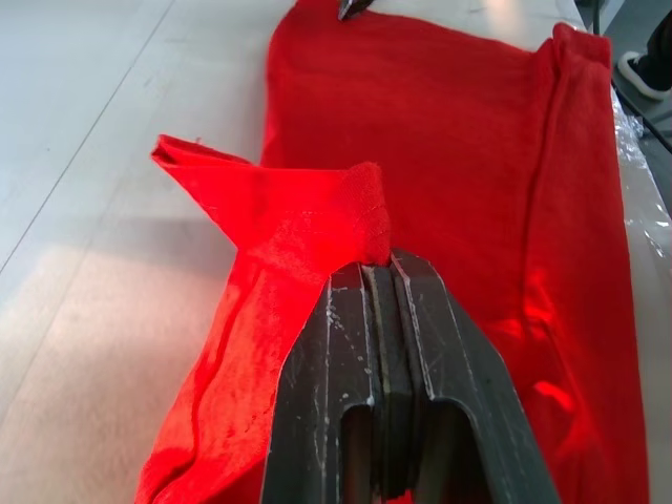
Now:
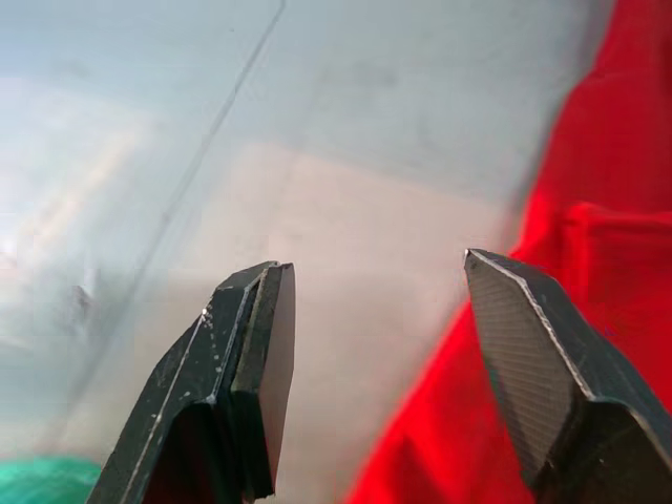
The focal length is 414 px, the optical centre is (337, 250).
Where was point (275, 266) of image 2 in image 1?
on the gripper
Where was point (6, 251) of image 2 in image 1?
out of view
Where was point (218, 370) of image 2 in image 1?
on the gripper
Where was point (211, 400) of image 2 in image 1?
on the gripper
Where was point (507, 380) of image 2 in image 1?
on the gripper
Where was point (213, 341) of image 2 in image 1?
on the gripper
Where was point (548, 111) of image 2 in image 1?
hidden
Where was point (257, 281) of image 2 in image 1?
on the gripper
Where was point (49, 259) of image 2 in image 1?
out of view
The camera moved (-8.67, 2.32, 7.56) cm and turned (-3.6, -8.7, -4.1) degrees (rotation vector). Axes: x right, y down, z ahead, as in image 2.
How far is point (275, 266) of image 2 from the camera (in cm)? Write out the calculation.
In image 1: it moves with the camera, so can't triangulate
Estimated depth ≈ 8.3 cm
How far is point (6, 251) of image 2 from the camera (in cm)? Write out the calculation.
In image 1: out of view, so can't triangulate
Estimated depth ≈ 13.6 cm
